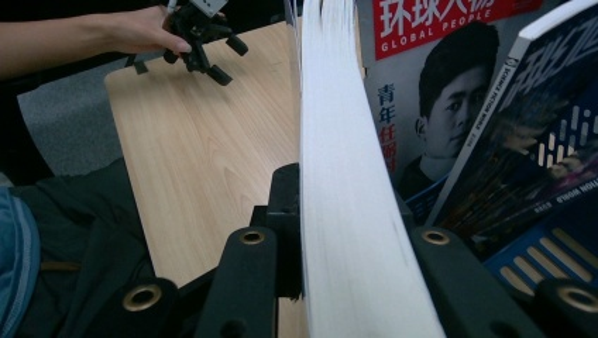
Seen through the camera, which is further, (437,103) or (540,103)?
(437,103)

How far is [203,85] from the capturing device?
1.884ft

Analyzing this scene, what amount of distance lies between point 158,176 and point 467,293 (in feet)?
1.48

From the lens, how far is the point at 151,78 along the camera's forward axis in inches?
23.26

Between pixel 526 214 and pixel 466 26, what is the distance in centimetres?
17.8

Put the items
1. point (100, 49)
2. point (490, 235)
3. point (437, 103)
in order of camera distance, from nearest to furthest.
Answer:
point (490, 235)
point (437, 103)
point (100, 49)

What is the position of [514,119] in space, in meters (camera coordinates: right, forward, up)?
(0.168, 0.237, 0.039)

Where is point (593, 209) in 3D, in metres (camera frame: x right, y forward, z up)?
(0.329, 0.339, -0.045)

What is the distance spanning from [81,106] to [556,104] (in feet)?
5.84

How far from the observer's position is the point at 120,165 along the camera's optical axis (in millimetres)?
533

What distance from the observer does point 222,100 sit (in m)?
0.54

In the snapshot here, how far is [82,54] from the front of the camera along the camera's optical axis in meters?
0.49

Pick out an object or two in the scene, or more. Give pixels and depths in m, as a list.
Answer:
- red-titled magazine (436, 85): 0.293 m

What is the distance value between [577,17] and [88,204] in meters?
0.59

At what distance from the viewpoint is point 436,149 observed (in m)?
0.34

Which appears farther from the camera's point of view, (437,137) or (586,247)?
(586,247)

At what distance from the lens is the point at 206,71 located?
19.76 inches

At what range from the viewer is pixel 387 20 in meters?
0.24
